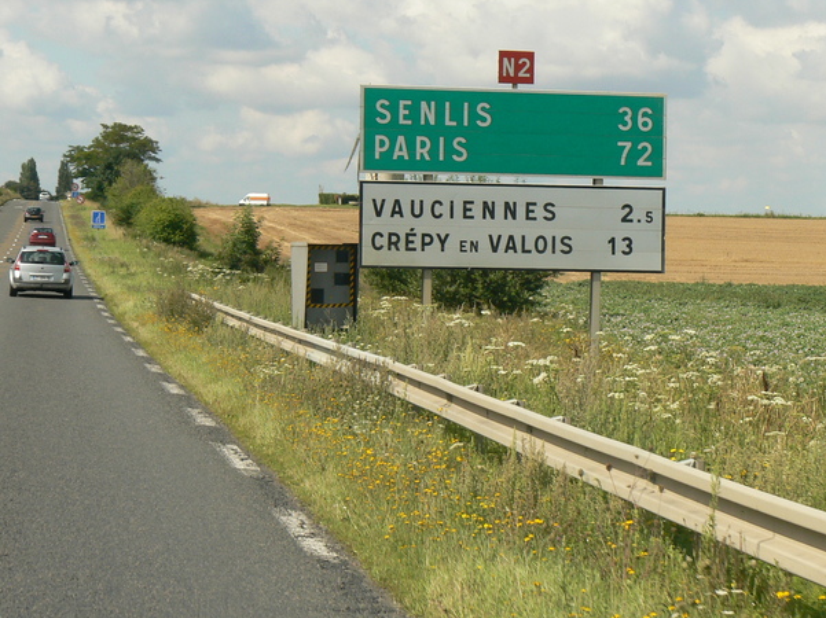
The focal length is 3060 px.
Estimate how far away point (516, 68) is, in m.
33.375
